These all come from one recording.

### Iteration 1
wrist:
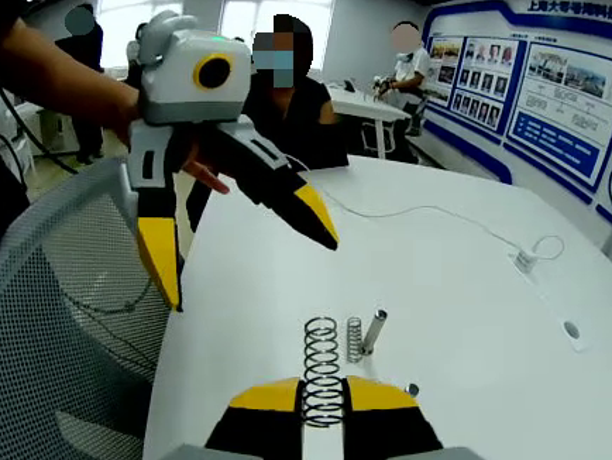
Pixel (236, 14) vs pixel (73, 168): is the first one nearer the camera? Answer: no
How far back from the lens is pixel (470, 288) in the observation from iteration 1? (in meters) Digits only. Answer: 0.40

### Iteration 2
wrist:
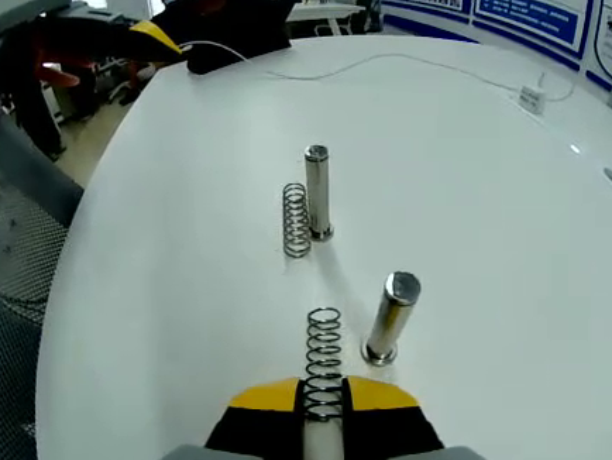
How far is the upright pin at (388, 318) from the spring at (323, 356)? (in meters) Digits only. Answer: 0.05
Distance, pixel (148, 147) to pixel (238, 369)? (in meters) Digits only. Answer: 0.27
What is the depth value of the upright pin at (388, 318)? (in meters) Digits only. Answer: 0.09
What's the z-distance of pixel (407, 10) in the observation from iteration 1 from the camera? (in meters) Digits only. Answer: 3.59
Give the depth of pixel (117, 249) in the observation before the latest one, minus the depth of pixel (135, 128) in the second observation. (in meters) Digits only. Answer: -0.05

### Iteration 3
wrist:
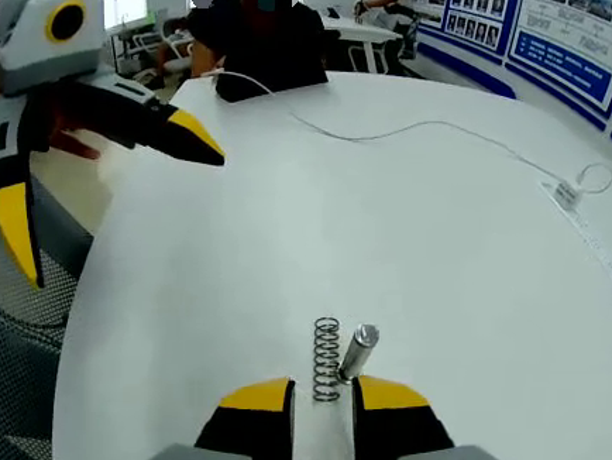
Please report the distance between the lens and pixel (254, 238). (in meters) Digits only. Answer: 0.25
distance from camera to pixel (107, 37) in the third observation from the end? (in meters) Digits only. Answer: 3.25
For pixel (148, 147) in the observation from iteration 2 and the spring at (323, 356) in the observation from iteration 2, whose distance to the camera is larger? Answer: pixel (148, 147) in the observation from iteration 2

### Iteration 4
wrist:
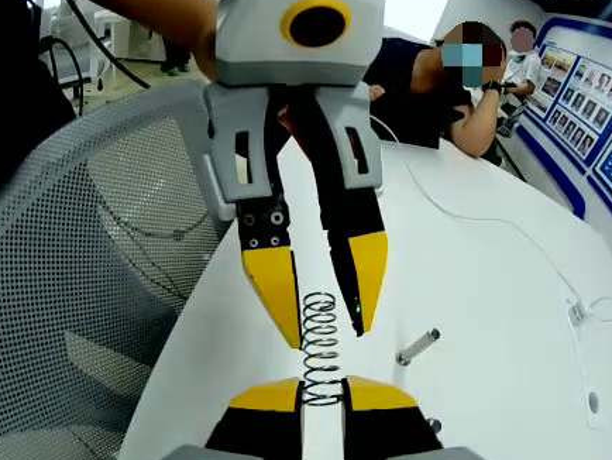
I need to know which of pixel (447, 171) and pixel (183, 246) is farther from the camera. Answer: pixel (447, 171)
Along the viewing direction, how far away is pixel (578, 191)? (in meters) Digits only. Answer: 1.90

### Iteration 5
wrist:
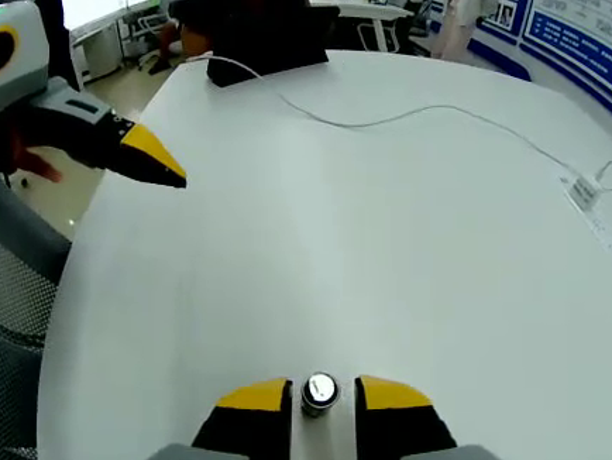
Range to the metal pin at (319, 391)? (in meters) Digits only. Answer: 0.10
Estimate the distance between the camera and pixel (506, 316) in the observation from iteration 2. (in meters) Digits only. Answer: 0.13
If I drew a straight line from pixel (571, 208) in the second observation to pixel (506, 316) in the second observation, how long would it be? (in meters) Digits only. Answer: 0.15
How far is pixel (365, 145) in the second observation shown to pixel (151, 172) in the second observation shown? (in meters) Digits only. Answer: 0.20
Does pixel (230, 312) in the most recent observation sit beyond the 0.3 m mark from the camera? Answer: no
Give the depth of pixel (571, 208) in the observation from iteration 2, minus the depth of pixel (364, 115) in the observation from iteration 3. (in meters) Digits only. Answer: -0.27
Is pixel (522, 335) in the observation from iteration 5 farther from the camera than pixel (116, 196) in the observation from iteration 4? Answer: no
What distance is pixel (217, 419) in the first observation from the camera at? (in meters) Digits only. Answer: 0.21
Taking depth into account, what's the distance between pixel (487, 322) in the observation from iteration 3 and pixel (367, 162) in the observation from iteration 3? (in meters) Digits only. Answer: 0.22
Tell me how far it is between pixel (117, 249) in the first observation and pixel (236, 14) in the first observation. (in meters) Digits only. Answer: 4.69
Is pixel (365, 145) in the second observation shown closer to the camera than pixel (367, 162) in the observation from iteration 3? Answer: yes
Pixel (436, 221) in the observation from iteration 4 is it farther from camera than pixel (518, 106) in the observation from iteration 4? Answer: no
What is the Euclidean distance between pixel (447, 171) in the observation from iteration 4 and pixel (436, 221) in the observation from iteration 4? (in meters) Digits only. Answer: 0.22
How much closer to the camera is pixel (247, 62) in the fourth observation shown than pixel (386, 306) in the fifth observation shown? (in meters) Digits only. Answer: 0.07
